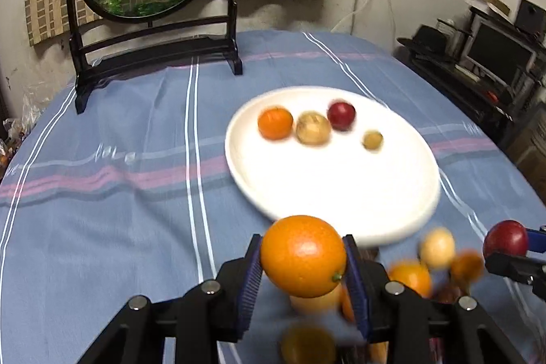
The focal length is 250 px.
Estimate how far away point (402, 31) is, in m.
1.200
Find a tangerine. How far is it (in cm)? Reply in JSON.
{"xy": [411, 273], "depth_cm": 18.3}
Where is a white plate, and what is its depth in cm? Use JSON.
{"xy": [381, 196], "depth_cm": 27.3}
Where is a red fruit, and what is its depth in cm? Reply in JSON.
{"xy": [508, 236], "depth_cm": 12.7}
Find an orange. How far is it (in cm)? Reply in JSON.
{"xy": [302, 251], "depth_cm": 9.5}
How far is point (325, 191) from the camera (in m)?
0.267
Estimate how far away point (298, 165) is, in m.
0.288
